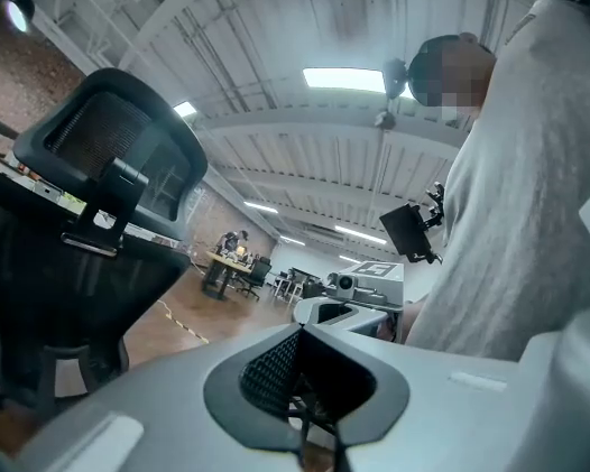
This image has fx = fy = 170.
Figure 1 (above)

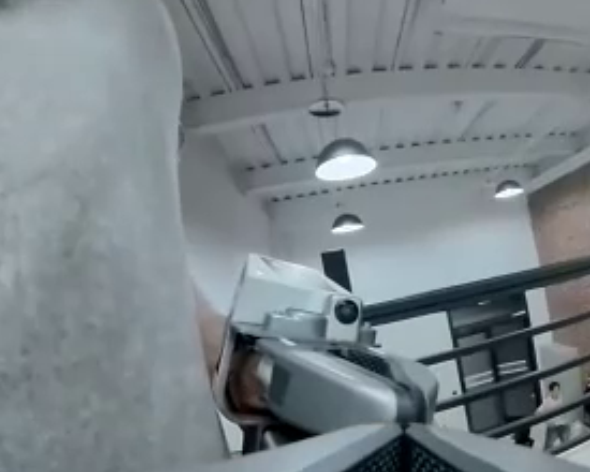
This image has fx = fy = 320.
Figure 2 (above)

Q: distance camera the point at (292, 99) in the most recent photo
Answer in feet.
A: 10.1 ft.
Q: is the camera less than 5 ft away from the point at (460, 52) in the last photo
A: No.
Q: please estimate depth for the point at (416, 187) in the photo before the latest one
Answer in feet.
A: 8.0 ft.
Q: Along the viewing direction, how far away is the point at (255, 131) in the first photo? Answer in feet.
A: 7.7 ft.
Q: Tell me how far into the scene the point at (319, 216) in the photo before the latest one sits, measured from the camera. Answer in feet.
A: 16.6 ft.
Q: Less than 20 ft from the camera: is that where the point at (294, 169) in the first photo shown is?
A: Yes.
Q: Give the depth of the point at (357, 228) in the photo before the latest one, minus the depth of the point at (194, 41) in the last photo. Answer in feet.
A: 7.7 ft.
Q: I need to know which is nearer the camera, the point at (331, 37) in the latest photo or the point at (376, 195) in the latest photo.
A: The point at (331, 37) in the latest photo.
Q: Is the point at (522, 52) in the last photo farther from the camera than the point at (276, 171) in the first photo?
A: No.
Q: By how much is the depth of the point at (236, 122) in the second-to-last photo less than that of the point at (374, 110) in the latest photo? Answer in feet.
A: 4.4 ft.
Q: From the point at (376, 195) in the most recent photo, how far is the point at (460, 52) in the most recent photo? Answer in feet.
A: 11.4 ft.
